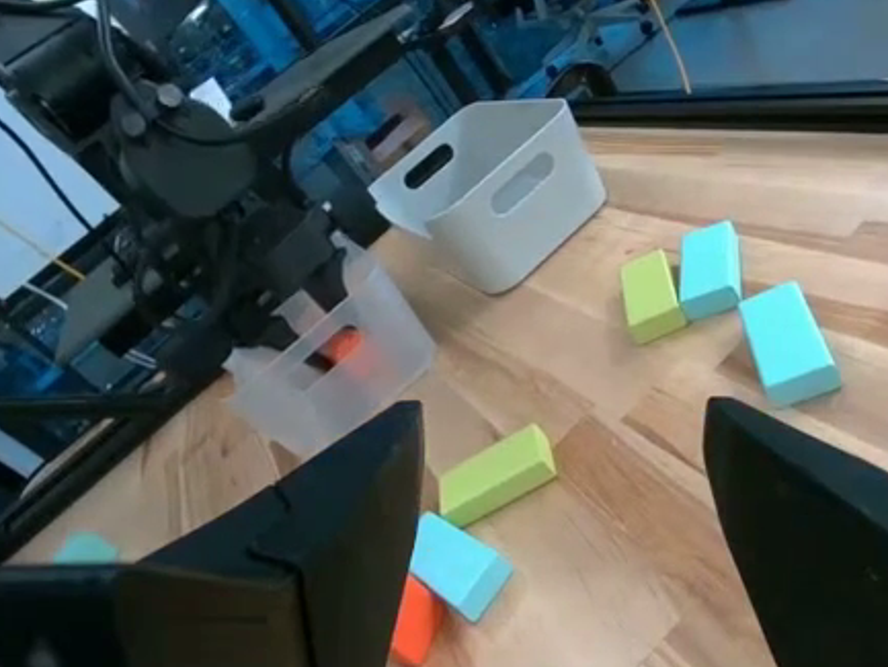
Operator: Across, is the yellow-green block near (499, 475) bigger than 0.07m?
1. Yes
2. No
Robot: 2
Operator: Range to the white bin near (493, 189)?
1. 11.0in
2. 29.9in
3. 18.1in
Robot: 3
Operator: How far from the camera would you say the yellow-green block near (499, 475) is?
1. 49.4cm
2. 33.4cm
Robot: 2
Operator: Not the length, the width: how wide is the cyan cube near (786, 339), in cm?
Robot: 2.9cm
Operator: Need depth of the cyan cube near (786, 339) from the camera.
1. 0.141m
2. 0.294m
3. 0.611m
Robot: 2
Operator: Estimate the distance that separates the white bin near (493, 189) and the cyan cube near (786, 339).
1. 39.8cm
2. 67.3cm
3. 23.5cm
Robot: 3
